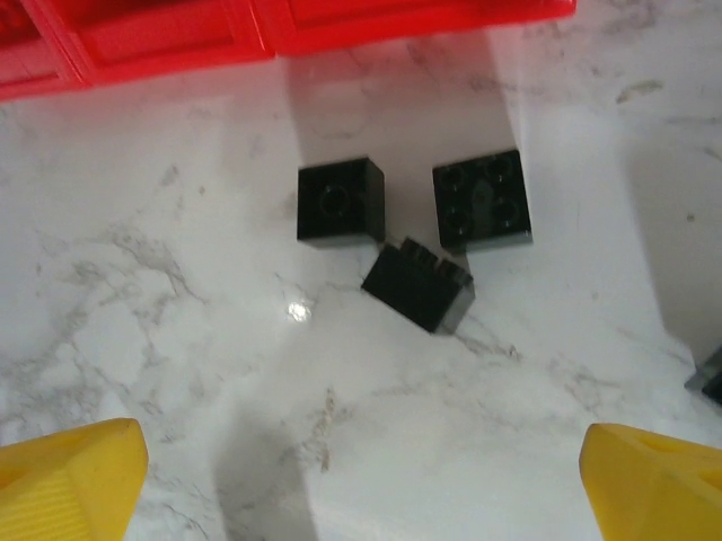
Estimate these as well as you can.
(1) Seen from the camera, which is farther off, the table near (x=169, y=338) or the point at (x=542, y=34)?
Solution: table near (x=169, y=338)
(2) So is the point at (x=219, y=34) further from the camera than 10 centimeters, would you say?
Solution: Yes.
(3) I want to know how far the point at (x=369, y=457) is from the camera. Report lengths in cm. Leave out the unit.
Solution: 18.0
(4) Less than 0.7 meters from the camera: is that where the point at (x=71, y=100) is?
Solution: Yes.
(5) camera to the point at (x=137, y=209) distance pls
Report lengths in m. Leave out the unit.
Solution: 0.254
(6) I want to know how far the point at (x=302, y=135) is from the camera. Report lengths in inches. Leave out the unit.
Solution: 8.5
